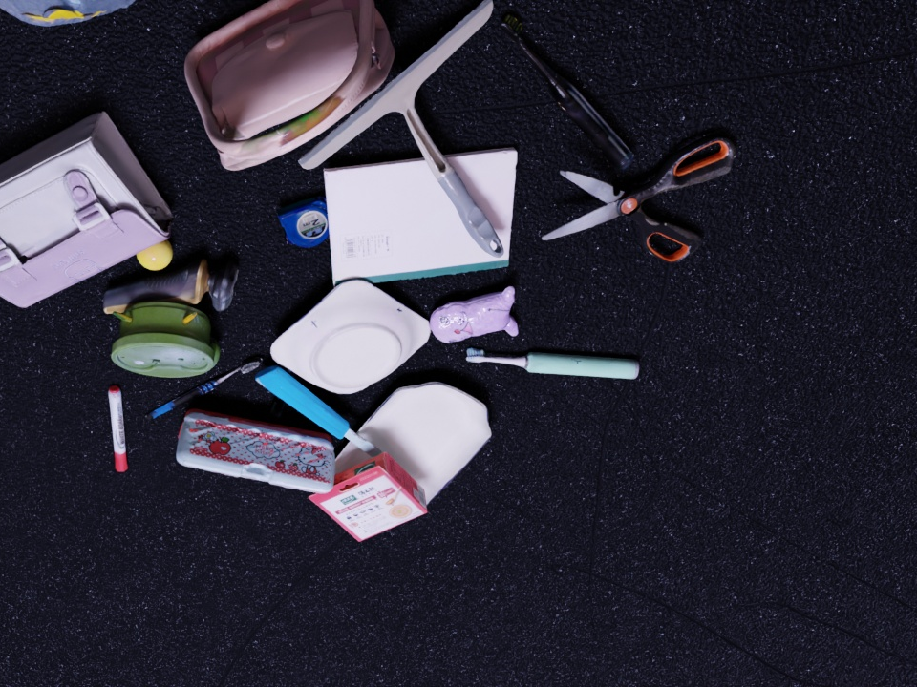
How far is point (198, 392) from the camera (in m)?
1.123
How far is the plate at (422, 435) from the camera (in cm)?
119.4
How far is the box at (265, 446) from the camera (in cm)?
113.1
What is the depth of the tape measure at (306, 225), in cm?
97.7
